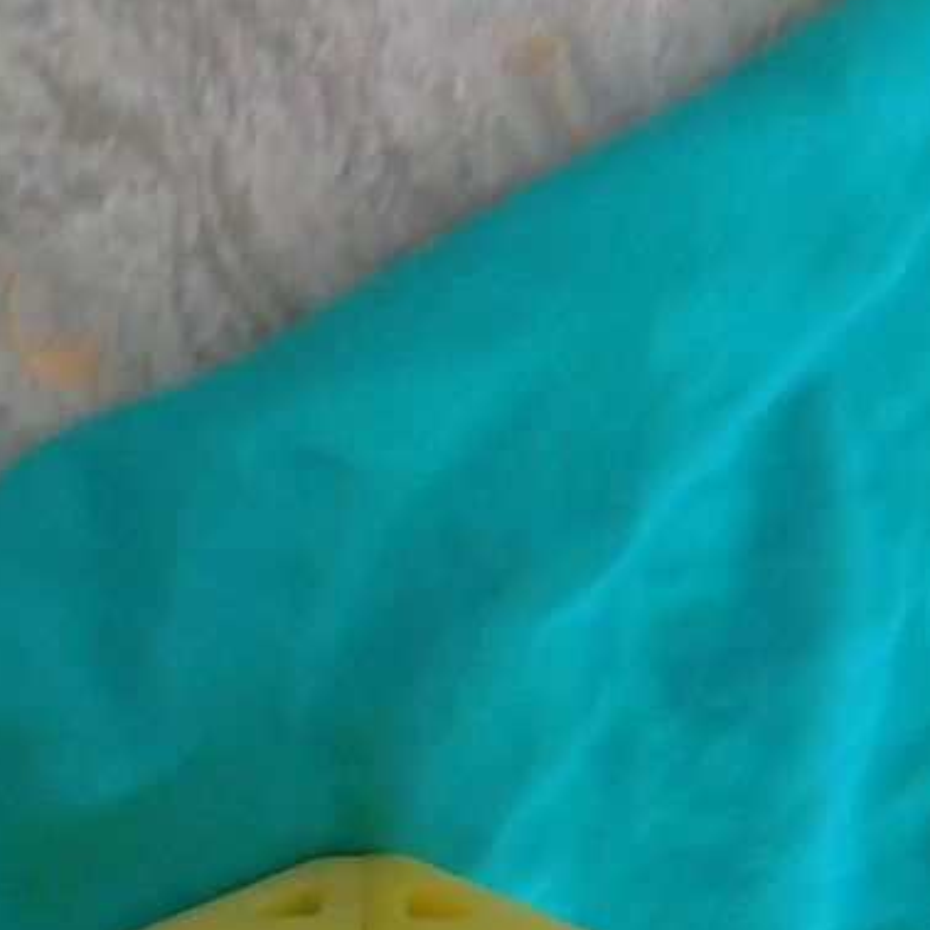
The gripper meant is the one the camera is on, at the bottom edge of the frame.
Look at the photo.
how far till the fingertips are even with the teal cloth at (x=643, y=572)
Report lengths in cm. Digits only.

2.8

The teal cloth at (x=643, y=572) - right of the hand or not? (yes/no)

yes

